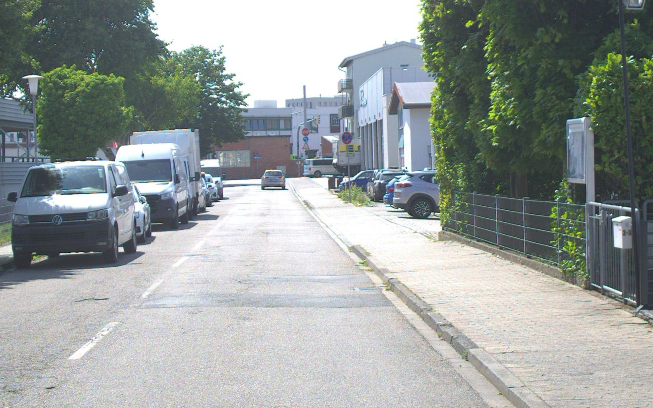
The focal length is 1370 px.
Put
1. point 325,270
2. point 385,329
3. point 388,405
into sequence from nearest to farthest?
point 388,405 < point 385,329 < point 325,270

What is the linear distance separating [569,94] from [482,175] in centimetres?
783

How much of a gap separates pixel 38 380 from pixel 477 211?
672 inches

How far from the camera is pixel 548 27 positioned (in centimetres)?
1986

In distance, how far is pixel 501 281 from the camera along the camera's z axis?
1837 cm

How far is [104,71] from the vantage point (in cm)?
6231

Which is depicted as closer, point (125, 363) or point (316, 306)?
point (125, 363)

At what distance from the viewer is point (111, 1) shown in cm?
6350

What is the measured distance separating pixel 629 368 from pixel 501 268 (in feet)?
32.9

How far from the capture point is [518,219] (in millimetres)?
22345

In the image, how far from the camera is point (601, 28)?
858 inches

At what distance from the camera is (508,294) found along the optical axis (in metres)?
16.6

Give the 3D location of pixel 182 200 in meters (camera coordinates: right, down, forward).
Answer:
(-4.20, -0.10, 40.01)

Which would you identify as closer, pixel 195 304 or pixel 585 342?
pixel 585 342

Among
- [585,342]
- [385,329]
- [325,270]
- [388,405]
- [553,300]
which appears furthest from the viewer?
[325,270]

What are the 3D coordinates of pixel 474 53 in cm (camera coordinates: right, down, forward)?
(275, -277, 2547)

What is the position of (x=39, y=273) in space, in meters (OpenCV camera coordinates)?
(-4.99, 1.20, 23.81)

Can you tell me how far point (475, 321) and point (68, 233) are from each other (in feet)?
40.7

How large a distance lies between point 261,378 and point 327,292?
26.8ft

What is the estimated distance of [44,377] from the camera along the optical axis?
1099cm

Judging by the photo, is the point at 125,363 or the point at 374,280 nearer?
the point at 125,363

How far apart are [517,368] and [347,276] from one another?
10.9 m

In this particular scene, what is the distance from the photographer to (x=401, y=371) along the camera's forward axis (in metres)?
11.2
